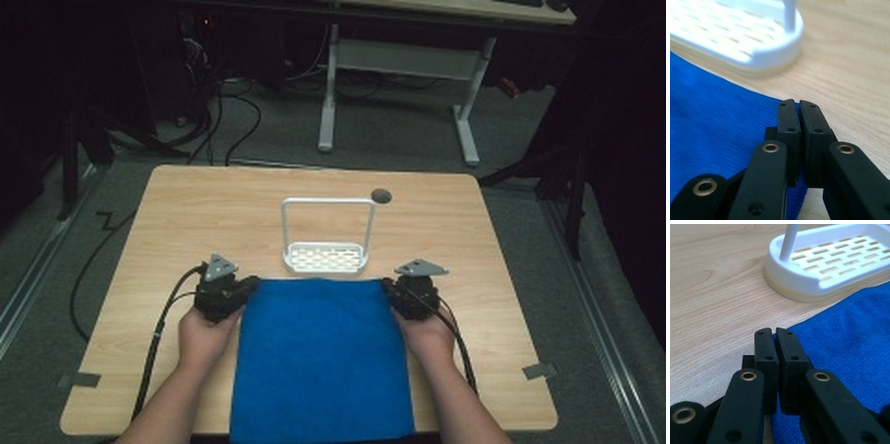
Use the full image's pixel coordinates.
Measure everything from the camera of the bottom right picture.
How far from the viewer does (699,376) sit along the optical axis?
0.368 feet

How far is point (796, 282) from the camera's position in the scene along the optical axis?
15.8 centimetres

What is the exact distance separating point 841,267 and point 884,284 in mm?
52

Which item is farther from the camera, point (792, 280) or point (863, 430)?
point (792, 280)

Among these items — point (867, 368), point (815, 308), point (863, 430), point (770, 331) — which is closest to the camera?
point (863, 430)

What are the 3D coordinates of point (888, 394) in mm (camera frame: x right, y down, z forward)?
(57, 32, 113)

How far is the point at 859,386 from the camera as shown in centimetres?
11.3

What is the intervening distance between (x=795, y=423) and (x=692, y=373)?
0.065m

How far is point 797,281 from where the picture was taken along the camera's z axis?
0.158 metres

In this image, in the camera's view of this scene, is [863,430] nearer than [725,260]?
Yes

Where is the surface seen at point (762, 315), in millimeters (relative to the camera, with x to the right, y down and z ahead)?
(-14, -14, 153)

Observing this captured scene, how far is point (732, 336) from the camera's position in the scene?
135 mm

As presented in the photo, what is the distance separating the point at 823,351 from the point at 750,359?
0.060 metres

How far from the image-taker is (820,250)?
0.207 m

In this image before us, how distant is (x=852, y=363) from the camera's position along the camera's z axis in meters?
0.139

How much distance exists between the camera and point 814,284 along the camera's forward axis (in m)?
0.160

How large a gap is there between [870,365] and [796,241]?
12.9 cm

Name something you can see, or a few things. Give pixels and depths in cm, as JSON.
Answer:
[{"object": "tray", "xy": [834, 265], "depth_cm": 19.3}, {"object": "cloth", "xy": [880, 357], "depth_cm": 14.8}]
